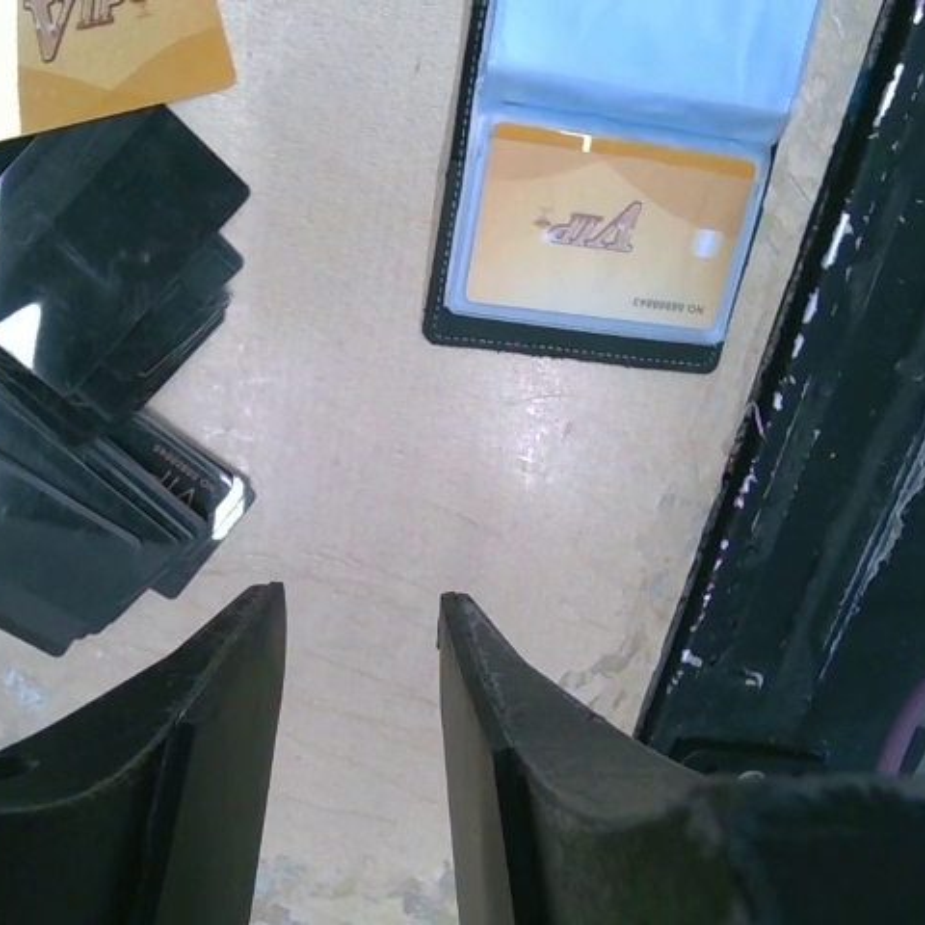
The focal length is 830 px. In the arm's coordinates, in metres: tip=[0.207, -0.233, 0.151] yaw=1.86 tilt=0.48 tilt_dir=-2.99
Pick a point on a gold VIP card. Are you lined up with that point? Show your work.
Gold VIP card: pixel (26, 66)
Spot straight below the gripper: (347, 391)
Gap right in the picture ≈ -0.088 m
Gap up in the picture ≈ 0.098 m
Picture right, in the arm's axes = (cos(yaw), sin(yaw)) = (cos(1.86), sin(1.86)) = (-0.285, 0.958)
Picture up, in the arm's axes = (-sin(yaw), cos(yaw)) = (-0.958, -0.285)
Move = gap right * picture right + gap up * picture up = -0.088 * (-0.285, 0.958) + 0.098 * (-0.958, -0.285) = (-0.069, -0.112) m
New position = tip + move = (0.207, -0.233) + (-0.069, -0.112) = (0.138, -0.345) m
Length of the move = sqrt((-0.069)^2 + (-0.112)^2) = 0.132 m
Lined up (within 0.02 m)? 0.132 >= 0.02, so no
